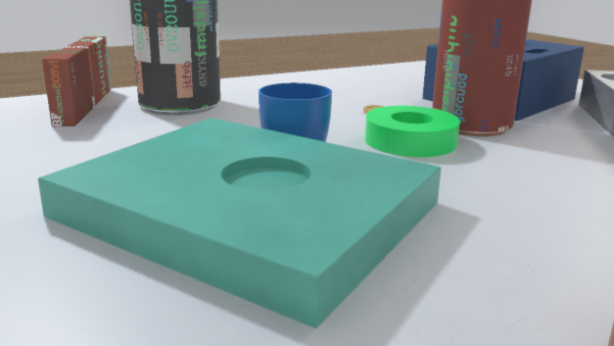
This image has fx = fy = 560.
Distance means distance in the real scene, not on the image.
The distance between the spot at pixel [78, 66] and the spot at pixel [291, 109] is 202 mm.
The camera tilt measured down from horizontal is 22°.
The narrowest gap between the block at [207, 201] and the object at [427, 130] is 61 mm.
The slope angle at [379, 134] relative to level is 90°.
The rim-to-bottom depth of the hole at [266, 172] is 7 mm.
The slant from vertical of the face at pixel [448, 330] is 90°.
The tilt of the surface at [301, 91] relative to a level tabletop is 89°.
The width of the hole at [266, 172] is 49 mm.
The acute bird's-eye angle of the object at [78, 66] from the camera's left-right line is 84°.
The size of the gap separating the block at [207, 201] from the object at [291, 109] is 6 mm.
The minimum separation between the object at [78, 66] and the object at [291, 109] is 156 mm.
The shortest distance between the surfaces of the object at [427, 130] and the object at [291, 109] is 31 mm.
